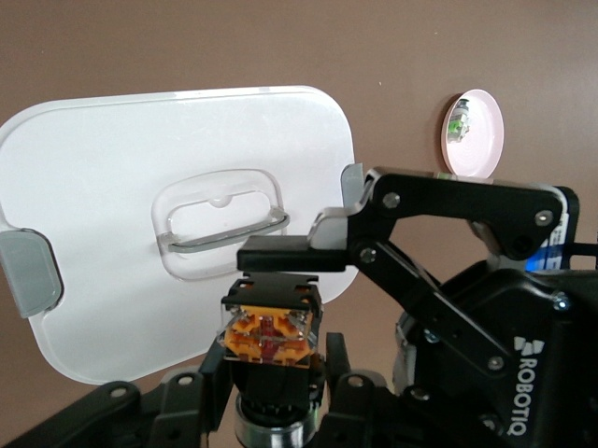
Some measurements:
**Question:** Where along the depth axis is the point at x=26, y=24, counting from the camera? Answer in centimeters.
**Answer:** 36.3 centimetres

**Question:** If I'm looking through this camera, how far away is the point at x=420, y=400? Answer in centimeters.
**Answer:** 10.5 centimetres

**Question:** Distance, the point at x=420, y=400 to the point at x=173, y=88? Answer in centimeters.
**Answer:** 44.4 centimetres

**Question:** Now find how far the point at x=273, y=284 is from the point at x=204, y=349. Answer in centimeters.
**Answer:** 23.6 centimetres

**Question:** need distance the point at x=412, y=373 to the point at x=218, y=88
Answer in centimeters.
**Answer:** 43.5 centimetres

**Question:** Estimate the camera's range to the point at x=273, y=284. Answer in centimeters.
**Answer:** 14.4 centimetres

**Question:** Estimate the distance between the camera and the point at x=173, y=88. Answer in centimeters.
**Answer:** 43.9 centimetres

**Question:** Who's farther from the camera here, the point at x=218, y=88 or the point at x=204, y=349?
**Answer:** the point at x=218, y=88

